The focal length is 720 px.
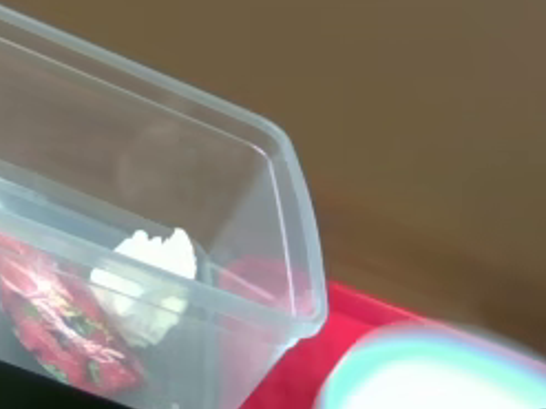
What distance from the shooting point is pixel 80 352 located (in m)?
0.268

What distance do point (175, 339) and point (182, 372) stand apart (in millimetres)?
18

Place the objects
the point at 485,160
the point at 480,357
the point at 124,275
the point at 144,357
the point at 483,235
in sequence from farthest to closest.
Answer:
the point at 483,235
the point at 485,160
the point at 480,357
the point at 144,357
the point at 124,275

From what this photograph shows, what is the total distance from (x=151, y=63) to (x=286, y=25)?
116mm

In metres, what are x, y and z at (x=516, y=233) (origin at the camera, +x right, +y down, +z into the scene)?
(0.231, 0.027, 0.726)

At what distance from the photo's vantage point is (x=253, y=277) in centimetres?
34.3

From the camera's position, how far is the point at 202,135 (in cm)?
40.8

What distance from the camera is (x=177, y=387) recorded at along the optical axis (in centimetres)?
27.7

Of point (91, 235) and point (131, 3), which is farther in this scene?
point (131, 3)

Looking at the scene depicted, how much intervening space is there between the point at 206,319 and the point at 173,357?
26mm

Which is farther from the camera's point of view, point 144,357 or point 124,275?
point 144,357

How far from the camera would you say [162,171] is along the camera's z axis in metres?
0.421

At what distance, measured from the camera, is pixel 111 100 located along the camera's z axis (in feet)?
1.300

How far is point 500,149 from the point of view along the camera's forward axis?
676mm

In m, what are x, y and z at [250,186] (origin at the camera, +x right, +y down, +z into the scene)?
(-0.014, -0.010, 0.410)

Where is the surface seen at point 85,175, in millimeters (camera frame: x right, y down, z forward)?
(-114, -17, 422)

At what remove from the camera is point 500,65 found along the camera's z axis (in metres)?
0.633

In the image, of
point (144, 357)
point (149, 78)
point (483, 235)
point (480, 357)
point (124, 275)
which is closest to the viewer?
point (124, 275)

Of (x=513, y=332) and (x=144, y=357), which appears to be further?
(x=513, y=332)

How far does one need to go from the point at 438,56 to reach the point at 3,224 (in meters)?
0.473

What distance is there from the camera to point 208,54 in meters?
0.597

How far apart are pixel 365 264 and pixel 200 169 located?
7.83 inches

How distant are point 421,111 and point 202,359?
1.415 feet
